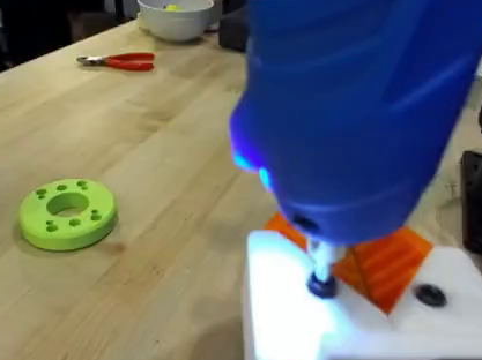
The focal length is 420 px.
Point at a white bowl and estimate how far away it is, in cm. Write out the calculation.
Position in the image: (178, 27)
Edge pixels: (141, 16), (210, 16)
Size in pixels = 210 − 141 = 69 px
Real size ≈ 13.5 cm
Depth = focal length × real size ÷ size in pixels = 420 × 13.5 ÷ 69 = 82.2 cm
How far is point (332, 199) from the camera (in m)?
0.092
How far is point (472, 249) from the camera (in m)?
0.417
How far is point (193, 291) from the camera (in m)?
0.352
